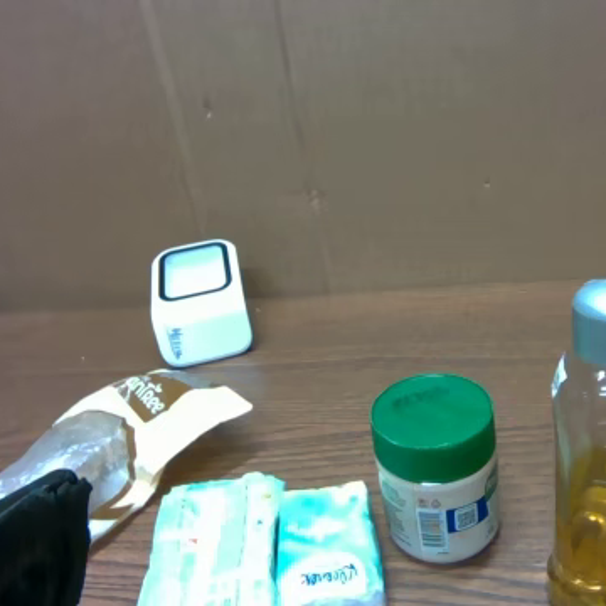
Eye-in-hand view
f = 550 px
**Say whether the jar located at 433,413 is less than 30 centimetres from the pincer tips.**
Yes.

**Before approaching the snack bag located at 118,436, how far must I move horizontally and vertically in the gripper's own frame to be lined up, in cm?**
Left by 17.6 centimetres and down by 16.5 centimetres.

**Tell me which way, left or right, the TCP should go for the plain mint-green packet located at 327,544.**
Left.

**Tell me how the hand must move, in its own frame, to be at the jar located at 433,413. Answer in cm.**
Right by 2.8 centimetres, down by 9.7 centimetres and forward by 15.8 centimetres.

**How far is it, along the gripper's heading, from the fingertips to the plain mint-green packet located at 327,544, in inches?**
5.2 inches.

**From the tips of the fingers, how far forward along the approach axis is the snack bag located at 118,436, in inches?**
8.8 inches.

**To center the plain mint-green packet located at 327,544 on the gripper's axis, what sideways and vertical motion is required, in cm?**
Left by 2.7 centimetres and down by 16.0 centimetres.

